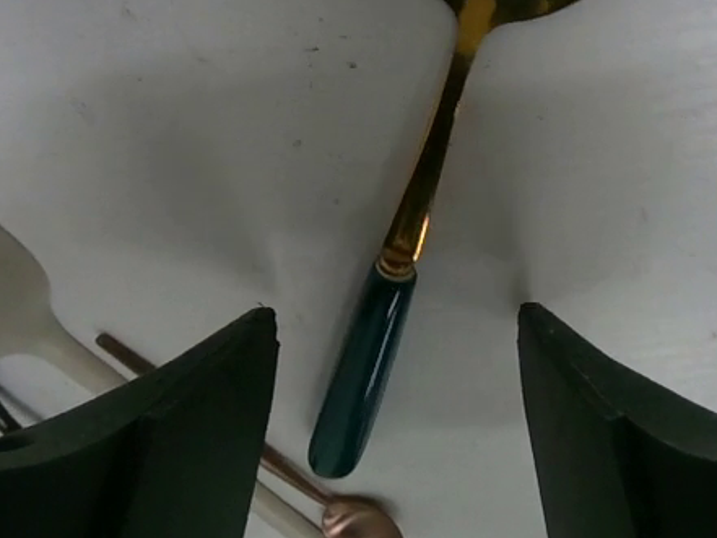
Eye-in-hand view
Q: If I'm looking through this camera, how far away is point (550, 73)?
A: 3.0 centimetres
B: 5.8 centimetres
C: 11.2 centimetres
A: C
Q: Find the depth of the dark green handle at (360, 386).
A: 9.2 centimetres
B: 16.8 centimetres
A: B
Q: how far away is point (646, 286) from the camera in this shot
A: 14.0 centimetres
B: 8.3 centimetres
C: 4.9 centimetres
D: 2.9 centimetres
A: A
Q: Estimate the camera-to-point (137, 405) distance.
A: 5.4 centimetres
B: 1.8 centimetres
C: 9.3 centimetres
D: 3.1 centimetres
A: C
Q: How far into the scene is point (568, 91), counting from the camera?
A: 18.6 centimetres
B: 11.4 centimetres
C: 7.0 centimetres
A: B
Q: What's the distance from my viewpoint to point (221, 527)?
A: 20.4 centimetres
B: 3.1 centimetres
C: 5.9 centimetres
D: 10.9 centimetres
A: D
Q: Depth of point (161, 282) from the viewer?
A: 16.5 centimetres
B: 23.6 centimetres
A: A
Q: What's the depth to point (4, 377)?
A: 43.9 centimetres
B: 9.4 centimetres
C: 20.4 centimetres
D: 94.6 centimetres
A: C
